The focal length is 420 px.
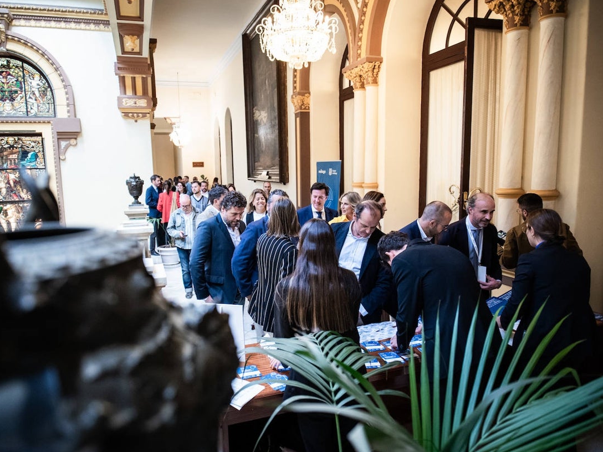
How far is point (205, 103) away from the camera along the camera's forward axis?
2125 centimetres

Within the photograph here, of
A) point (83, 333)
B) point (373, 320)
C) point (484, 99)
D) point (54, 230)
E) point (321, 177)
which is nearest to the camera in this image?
point (83, 333)

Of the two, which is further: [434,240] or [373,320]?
[434,240]

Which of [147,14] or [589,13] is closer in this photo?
[589,13]

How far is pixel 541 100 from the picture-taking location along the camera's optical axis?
398cm

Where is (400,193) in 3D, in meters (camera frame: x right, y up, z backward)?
(1.60, 0.52, -6.79)

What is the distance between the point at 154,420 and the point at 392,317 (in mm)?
3682

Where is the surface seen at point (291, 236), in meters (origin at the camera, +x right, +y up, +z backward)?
(-0.08, -0.08, -3.33)

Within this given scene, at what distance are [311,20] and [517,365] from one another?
5.31 metres

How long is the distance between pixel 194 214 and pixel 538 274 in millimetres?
5471

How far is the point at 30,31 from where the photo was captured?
830 centimetres

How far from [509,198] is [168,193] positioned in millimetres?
7761

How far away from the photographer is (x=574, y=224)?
3.90 metres

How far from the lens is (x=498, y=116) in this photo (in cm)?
512

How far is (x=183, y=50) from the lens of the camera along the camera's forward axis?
15366mm

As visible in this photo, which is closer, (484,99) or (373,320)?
(373,320)

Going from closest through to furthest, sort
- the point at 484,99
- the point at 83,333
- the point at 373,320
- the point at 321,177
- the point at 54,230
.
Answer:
the point at 83,333, the point at 54,230, the point at 373,320, the point at 484,99, the point at 321,177

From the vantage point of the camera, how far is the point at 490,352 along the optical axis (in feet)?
7.88

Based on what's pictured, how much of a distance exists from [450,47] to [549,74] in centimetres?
241

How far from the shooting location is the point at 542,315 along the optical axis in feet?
8.53

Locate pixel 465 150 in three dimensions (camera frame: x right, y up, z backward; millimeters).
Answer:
(1833, 838, -4704)

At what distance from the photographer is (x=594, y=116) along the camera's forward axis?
3.82 meters

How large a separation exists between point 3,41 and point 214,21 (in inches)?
234
